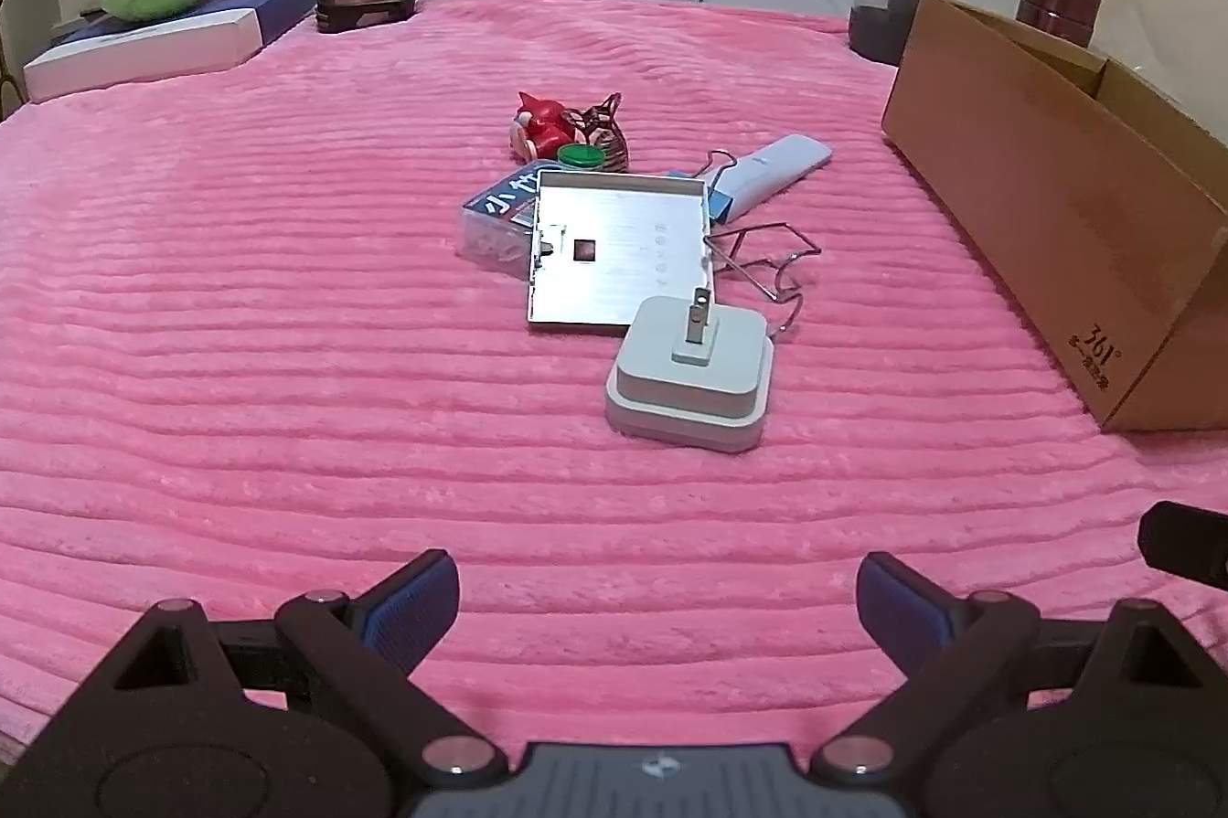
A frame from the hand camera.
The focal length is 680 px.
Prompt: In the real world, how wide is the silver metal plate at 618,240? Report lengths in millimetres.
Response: ~88 mm

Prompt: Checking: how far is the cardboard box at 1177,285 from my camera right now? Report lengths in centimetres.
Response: ~24.1 cm

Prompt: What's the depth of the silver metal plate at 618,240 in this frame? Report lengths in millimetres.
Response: ~333 mm

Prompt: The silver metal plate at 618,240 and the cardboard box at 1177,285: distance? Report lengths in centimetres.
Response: ~27.3 cm

